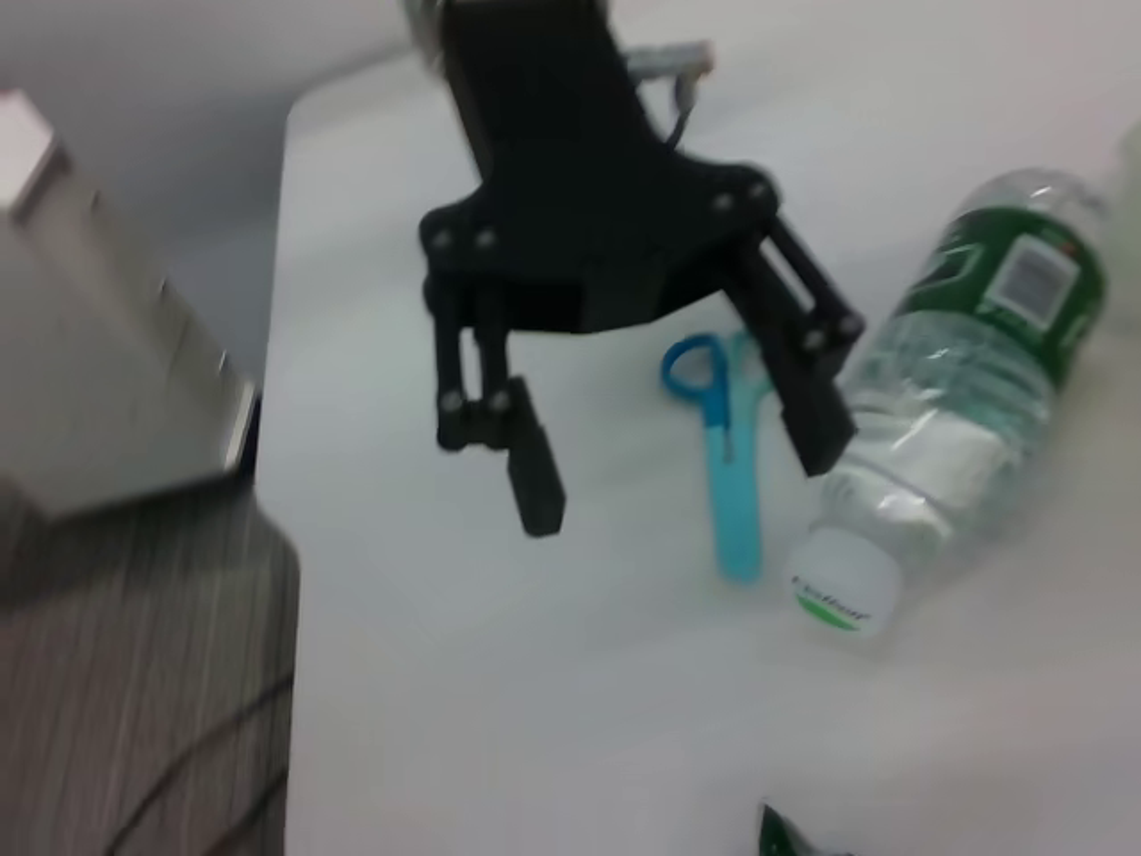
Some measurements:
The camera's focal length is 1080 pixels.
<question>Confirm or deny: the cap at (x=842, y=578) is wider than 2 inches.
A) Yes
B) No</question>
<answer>B</answer>
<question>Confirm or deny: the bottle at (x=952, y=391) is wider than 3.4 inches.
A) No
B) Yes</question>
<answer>A</answer>
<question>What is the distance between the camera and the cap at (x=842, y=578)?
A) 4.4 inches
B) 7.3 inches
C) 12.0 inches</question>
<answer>C</answer>
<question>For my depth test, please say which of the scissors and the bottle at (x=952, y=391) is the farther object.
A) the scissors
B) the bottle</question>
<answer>A</answer>
